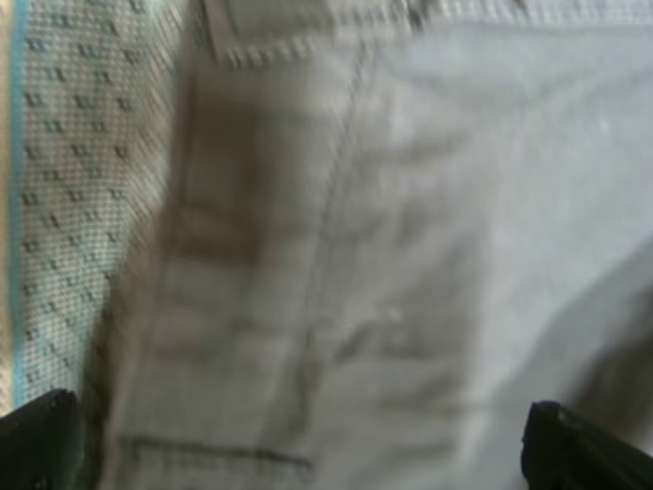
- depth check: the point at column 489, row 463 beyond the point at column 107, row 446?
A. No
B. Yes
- B
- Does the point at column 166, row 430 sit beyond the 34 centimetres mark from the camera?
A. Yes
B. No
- B
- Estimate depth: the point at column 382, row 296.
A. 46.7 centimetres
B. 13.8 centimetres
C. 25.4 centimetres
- B
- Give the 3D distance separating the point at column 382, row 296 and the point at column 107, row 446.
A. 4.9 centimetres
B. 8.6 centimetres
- B
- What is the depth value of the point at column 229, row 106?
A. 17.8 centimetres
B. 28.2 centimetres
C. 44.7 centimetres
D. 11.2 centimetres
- D
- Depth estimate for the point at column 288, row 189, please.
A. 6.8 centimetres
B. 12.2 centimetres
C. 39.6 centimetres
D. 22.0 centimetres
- B
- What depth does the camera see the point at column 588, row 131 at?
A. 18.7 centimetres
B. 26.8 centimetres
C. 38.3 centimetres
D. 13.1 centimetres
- D
